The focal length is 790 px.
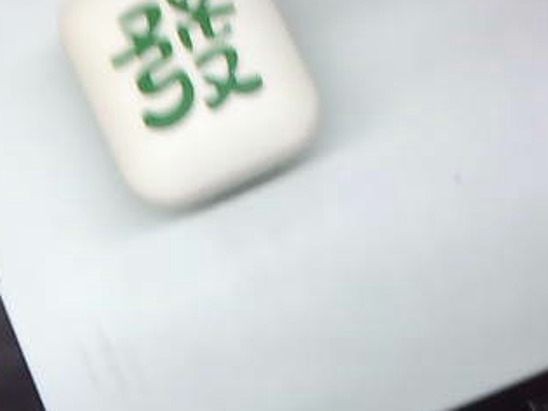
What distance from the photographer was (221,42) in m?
0.304

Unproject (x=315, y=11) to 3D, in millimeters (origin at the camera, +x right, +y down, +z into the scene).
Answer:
(19, -90, 368)

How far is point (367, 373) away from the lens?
1.140 ft

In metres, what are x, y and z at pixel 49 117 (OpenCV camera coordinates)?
(-0.105, -0.041, 0.362)

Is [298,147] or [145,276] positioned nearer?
[298,147]

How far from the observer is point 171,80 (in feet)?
0.986

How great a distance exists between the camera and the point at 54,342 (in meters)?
0.350

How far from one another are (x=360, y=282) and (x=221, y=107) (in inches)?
4.17

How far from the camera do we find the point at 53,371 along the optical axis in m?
0.348

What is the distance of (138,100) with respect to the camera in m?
0.301

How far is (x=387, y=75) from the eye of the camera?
0.364m

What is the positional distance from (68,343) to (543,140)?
230 millimetres

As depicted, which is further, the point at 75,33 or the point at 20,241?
the point at 20,241

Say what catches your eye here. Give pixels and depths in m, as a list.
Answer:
- mahjong (190,63): 0.302 m

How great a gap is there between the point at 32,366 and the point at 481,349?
0.198 m

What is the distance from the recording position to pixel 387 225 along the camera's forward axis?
355 millimetres

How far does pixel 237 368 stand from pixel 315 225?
0.237ft
